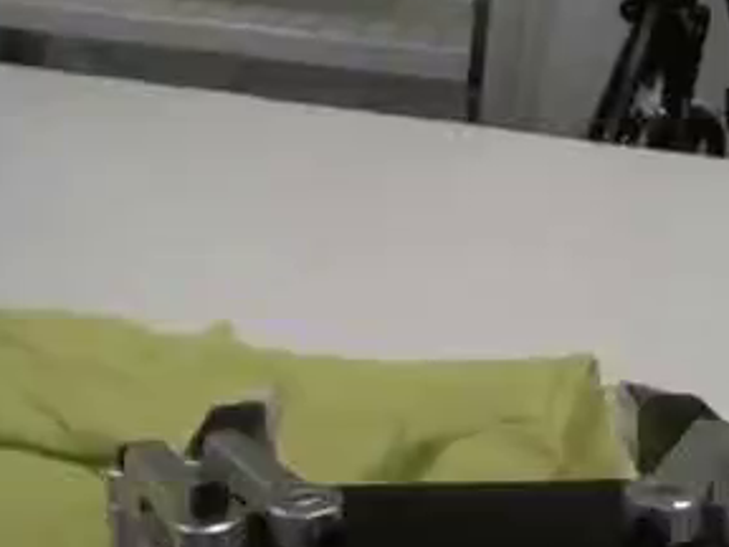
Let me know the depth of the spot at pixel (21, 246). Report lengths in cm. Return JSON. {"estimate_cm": 44.2}
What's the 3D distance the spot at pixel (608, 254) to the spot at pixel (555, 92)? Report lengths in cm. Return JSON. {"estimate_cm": 113.6}
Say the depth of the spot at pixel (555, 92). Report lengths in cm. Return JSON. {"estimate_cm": 151.6}
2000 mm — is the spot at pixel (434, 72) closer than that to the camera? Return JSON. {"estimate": true}
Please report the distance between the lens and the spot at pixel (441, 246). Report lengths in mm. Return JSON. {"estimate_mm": 452}
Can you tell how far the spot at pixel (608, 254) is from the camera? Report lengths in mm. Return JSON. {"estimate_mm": 450}
